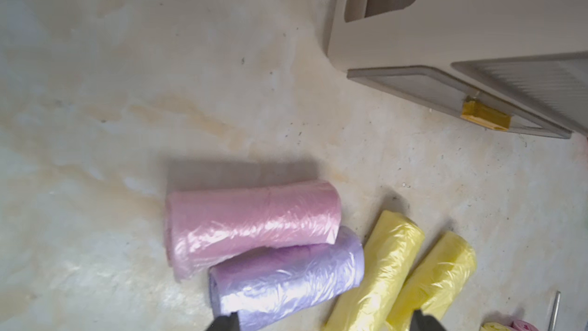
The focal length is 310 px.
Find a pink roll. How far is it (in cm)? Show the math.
Position in the image: (226, 222)
Opposite edges: (164, 236), (339, 222)
Size in pixels = √((339 - 164)² + (236 - 222)²) = 176 px
True size ≈ 9.7 cm
Distance = focal length · true size / size in pixels = 310 · 9.7 / 176 = 17.1 cm
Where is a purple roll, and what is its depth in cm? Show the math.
Position in the image: (269, 283)
Opposite edges: (212, 307), (361, 245)
Size in pixels = √((361 - 212)² + (307 - 245)²) = 161 px
True size ≈ 9.7 cm
Distance = focal length · true size / size in pixels = 310 · 9.7 / 161 = 18.7 cm
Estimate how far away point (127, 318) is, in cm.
16.3
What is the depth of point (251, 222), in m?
0.165
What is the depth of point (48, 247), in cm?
14.1
